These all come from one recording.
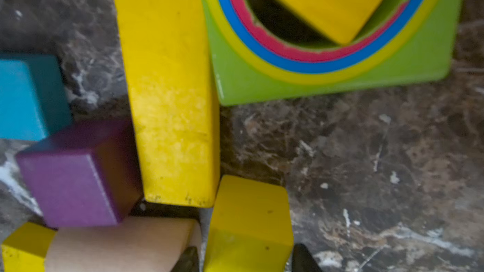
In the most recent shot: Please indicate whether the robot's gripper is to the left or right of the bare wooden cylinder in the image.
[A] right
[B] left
A

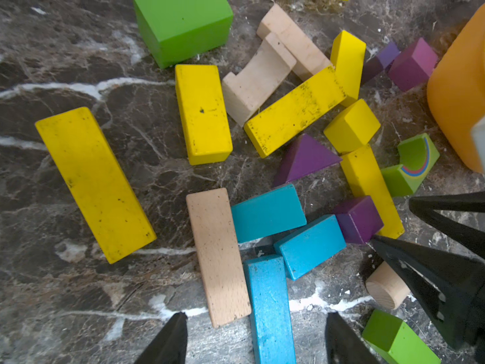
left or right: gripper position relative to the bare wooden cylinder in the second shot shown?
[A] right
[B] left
B

